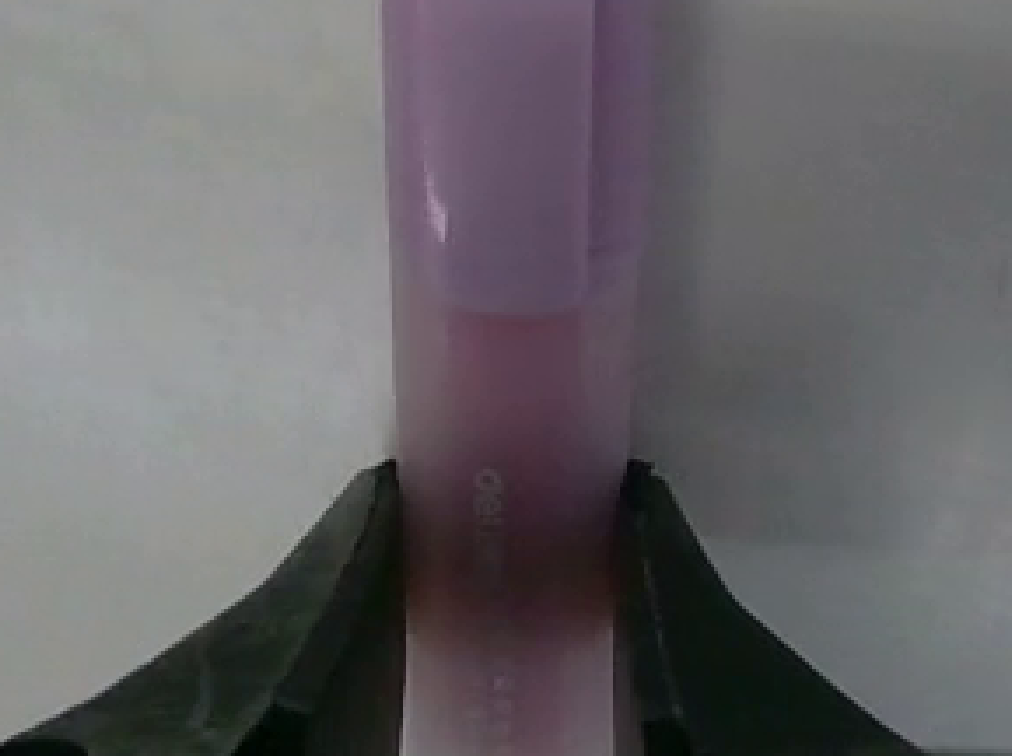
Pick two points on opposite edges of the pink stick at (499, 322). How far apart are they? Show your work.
Actual size: about 2.3 cm
Opposite edges: (397, 322), (632, 322)
Size in pixels = 632 - 397 = 235 px
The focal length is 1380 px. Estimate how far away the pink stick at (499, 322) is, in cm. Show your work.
Distance = focal length * actual size / size in pixels = 1380 * 2.3 / 235 = 13.5 cm
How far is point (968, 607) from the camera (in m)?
0.154
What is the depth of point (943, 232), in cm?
13.6
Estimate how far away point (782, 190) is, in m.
0.136
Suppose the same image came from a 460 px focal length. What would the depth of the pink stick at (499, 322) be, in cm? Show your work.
Distance = focal length * actual size / size in pixels = 460 * 2.3 / 235 = 4.5 cm
